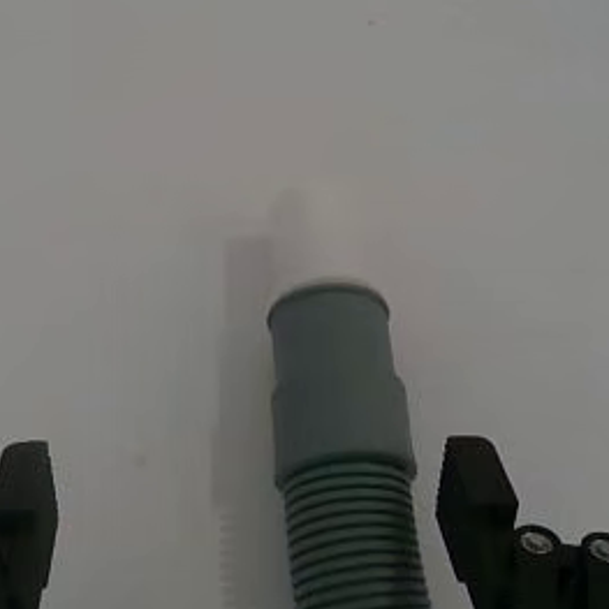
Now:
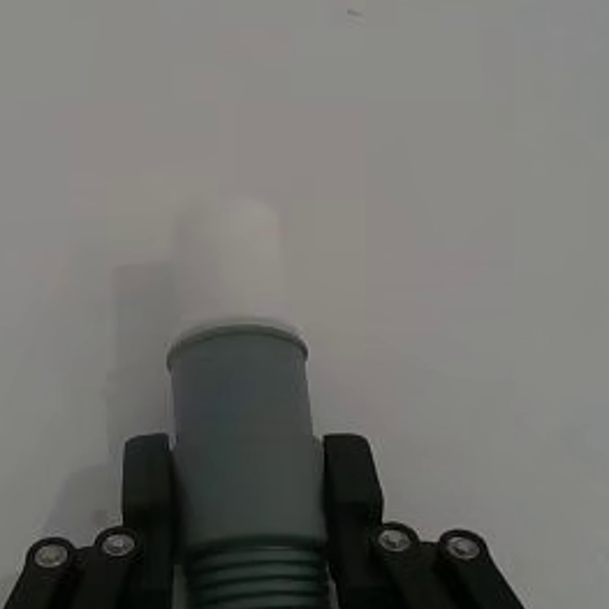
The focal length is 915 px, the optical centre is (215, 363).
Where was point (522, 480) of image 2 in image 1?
[513, 432]
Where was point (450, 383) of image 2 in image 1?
[450, 348]
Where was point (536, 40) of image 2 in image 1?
[533, 43]
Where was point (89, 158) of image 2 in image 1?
[128, 155]
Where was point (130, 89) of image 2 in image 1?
[165, 94]
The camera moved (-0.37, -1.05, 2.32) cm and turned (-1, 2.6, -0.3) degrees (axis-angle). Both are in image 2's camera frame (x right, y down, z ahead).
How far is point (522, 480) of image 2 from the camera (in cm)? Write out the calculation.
Match in image 1: (513, 432)
Lens distortion: small
With the camera's turn undone = (513, 432) rotated by (1, -2.6, 0.3) degrees = (467, 417)
Disparity in y = 417 - 480 = -63 px
Pixels from centre = 417 - 363 = 54 px
Depth = (focal length × move down - pixels from centre × move ahead) / disparity = (915 × (-1.05) - 54 × 2.32) / (-63) = (-960.75 - 125.28) / (-63) = -1086.03 / (-63) = 17.2 cm
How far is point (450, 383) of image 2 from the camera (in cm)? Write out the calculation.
Match in image 1: (450, 348)
Lens distortion: small
With the camera's turn undone = (450, 348) rotated by (1, -2.6, 0.3) degrees = (406, 333)
Disparity in y = 333 - 383 = -50 px
Pixels from centre = 333 - 363 = -30 px
Depth = (focal length × move down - pixels from centre × move ahead) / disparity = (915 × (-1.05) - (-30) × 2.32) / (-50) = (-960.75 - (-69.6)) / (-50) = -891.15 / (-50) = 17.8 cm
